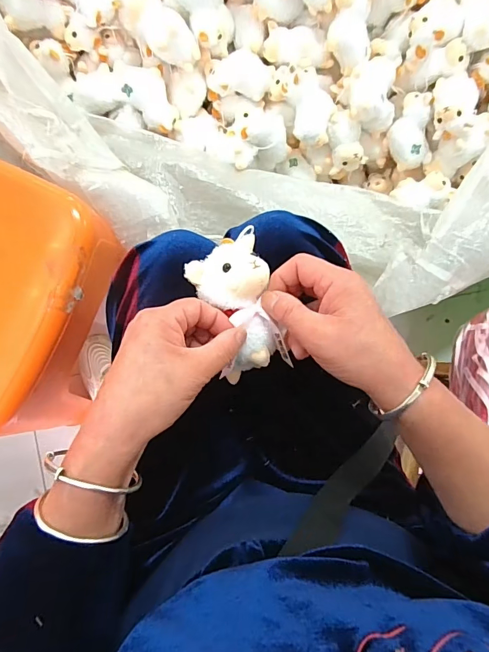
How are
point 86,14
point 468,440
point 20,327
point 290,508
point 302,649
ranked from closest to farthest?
point 302,649 → point 468,440 → point 290,508 → point 20,327 → point 86,14

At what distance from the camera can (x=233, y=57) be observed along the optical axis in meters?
0.703

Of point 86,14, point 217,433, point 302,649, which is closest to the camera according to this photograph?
point 302,649

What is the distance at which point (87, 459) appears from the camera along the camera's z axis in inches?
9.91

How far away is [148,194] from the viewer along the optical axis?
1.899ft

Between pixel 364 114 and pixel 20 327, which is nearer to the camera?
pixel 20 327

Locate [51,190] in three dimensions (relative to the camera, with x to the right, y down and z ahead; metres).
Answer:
(-0.240, -0.168, 0.489)

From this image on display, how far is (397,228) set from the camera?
684mm

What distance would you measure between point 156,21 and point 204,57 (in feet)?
0.323

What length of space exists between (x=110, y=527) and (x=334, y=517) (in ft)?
0.623

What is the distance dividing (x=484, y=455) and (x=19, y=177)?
561 mm

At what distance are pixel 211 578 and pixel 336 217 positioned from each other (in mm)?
558

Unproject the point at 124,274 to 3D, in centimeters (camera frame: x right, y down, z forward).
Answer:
(-12.4, -5.3, 40.6)

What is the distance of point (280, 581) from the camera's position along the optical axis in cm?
28.1

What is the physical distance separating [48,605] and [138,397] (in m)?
0.153

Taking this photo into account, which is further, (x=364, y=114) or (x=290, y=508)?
(x=364, y=114)

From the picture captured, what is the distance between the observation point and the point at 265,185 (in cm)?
67.0

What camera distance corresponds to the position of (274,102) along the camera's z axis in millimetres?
760

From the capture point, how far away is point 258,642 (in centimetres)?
22.4

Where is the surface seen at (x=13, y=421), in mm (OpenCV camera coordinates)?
(-277, 115, 474)

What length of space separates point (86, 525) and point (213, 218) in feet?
1.677

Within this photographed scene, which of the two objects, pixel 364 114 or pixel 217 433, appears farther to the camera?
pixel 364 114

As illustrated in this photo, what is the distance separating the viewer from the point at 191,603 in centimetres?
27.4
